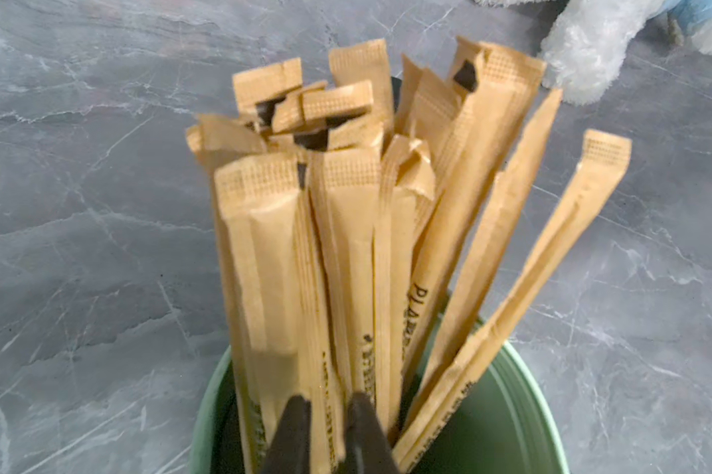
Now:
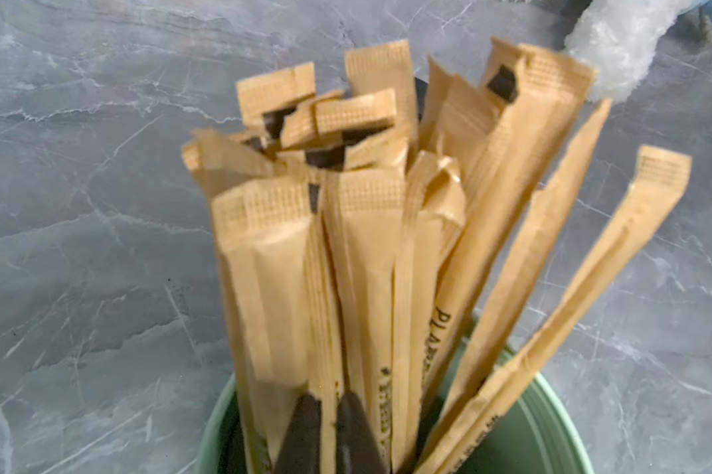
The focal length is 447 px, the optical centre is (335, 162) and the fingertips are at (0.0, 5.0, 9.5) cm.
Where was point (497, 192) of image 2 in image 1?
[464, 173]
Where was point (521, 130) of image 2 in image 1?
[483, 117]
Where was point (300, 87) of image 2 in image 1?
[289, 80]
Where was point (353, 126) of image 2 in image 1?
[335, 113]
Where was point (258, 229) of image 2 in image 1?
[254, 198]
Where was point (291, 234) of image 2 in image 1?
[283, 204]
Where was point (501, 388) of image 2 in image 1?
[474, 356]
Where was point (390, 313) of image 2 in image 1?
[371, 283]
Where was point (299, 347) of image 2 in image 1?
[290, 313]
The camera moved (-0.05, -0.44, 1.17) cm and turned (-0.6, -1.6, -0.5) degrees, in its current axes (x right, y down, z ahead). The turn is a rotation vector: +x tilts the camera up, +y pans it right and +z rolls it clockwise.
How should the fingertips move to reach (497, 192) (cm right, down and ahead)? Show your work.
In image 1: (464, 173)
Lens distortion: small
With the camera's turn undone = (464, 173) rotated by (0.6, 1.6, 0.5) degrees = (478, 170)
Shift in y = 170 - 192 = -22 px
Pixels from centre = 170 - 162 = 8 px
Depth = (focal length · move down - pixels from centre · move ahead) / shift = (447 · (-0.44) - 8 · 1.17) / (-22) = (-196.68 - 9.36) / (-22) = -206.04 / (-22) = 9.4 cm
Right of the camera = (x - centre x) · depth / focal length = (497 - 335) · 9.4 / 447 = 3.4 cm
Down from the camera = (y - centre y) · depth / focal length = (192 - 162) · 9.4 / 447 = 0.6 cm
Offset = (right, down, depth) - fingertips = (3.4, 0.6, 9.4) - (0.0, 5.0, 9.5) = (3.4, -4.4, -0.1) cm
If I closed now, would that point be between the fingertips? no
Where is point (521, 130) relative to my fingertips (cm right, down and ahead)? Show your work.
In image 1: (483, 117)
Lens distortion: small
With the camera's turn undone = (483, 117) rotated by (0.6, 1.6, 0.5) degrees = (498, 113)
Shift in x = 498 - 521 = -23 px
Pixels from centre = 498 - 335 = 163 px
Depth = (focal length · move right - pixels from centre · move ahead) / shift = (447 · (-0.05) - 163 · 1.17) / (-23) = (-22.35 - 190.71) / (-23) = -213.06 / (-23) = 9.3 cm
Right of the camera = (x - centre x) · depth / focal length = (521 - 335) · 9.3 / 447 = 3.9 cm
Down from the camera = (y - centre y) · depth / focal length = (130 - 162) · 9.3 / 447 = -0.7 cm
Offset = (right, down, depth) - fingertips = (3.9, -0.7, 9.3) - (0.0, 5.0, 9.5) = (3.9, -5.7, -0.2) cm
If I closed now, would that point be between the fingertips? no
